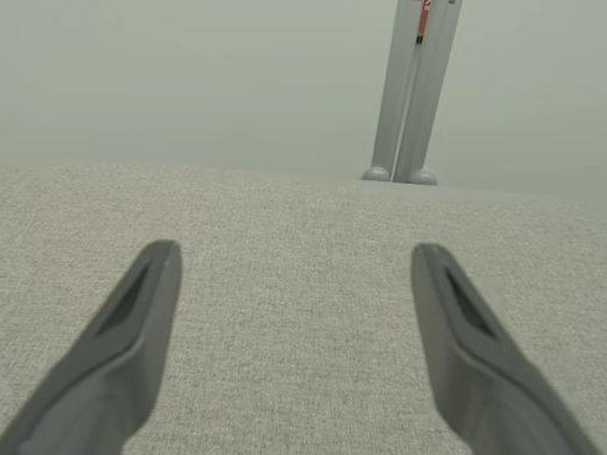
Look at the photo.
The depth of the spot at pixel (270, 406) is 25.9 centimeters.
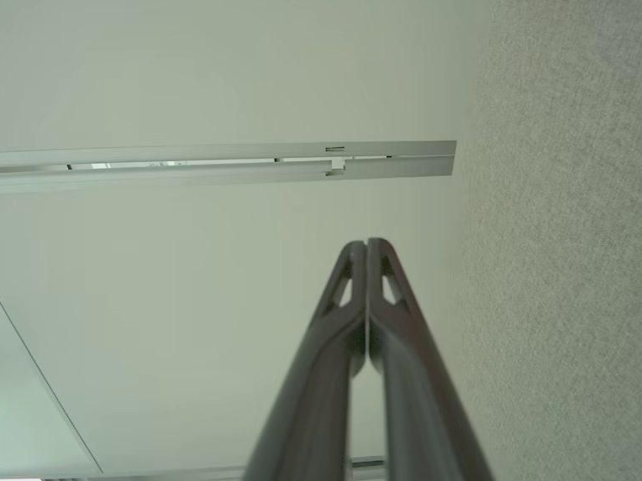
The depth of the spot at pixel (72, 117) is 75.7 centimeters.
